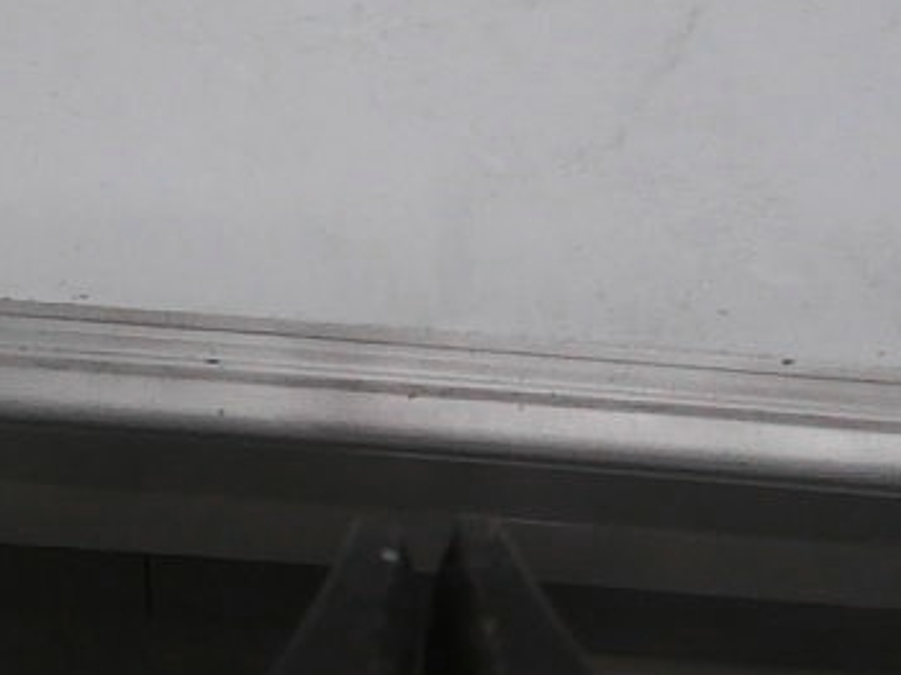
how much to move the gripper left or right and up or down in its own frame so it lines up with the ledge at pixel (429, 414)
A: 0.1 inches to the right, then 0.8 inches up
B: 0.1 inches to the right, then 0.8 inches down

B

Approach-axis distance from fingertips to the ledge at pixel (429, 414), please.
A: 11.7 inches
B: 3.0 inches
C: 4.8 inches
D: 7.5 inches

B

